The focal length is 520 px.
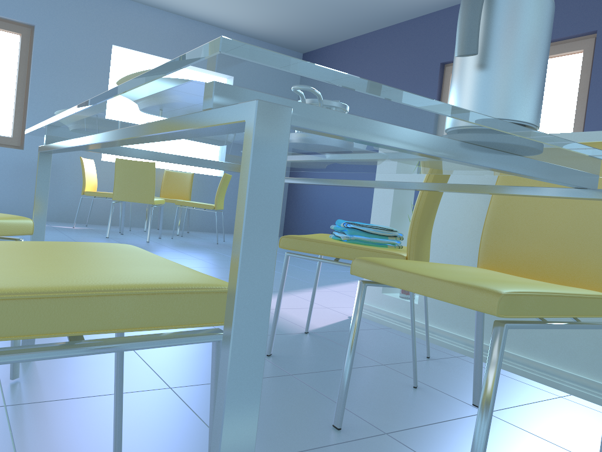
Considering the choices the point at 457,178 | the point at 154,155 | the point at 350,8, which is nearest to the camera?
the point at 154,155

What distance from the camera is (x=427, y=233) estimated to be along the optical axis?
1.58 metres

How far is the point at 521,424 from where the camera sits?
1.29m

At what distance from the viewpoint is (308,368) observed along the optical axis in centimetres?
154

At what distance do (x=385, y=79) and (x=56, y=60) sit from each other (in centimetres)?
346

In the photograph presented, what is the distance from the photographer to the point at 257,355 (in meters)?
0.40

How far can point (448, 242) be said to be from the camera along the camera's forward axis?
2.02 m

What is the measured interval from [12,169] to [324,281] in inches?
147

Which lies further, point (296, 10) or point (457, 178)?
point (296, 10)

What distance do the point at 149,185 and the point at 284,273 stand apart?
328 centimetres

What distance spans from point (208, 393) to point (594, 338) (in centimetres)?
113

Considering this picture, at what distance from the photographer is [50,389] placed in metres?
1.18

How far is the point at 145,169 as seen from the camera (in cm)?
453

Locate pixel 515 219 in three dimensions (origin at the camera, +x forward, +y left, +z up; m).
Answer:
(1.25, -0.52, 0.01)

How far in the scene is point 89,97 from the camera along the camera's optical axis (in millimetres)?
5609

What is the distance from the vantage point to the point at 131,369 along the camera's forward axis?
137cm

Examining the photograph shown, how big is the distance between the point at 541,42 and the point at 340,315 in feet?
6.06

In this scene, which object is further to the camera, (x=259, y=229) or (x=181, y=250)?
(x=181, y=250)

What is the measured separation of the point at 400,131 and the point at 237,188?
20.3 ft

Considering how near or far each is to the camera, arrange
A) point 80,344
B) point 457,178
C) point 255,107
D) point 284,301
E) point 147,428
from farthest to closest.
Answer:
point 284,301 > point 457,178 > point 147,428 > point 80,344 > point 255,107

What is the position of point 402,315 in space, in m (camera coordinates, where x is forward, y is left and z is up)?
(2.19, -0.43, -0.38)

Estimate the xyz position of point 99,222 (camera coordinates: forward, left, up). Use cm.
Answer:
(579, 224, 4)

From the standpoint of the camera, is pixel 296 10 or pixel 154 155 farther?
pixel 296 10
